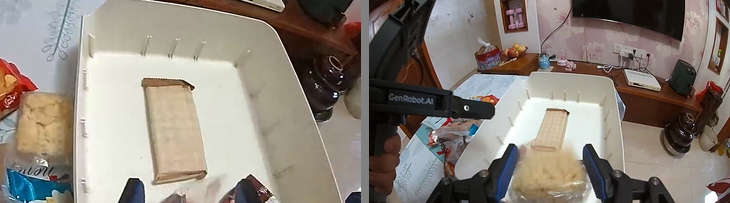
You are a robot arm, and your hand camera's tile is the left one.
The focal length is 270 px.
gripper opening for the tan wafer bar seen at [175, 128]:
57 mm
closer: the tan wafer bar seen at [175, 128] or the dark jar seen at [325, 84]:
The tan wafer bar
the white bin seen at [303, 102] camera depth:
289 mm
